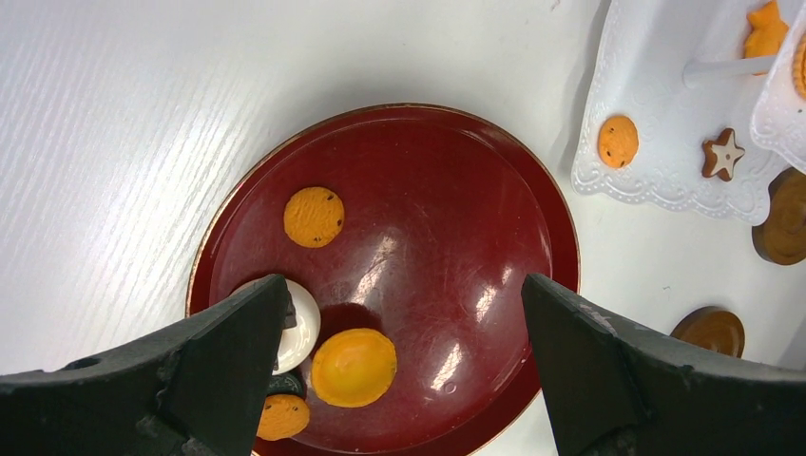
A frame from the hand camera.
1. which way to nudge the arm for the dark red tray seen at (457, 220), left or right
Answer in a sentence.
It's right for the dark red tray seen at (457, 220).
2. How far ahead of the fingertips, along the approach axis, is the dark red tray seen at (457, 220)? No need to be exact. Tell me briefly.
Approximately 13 cm.
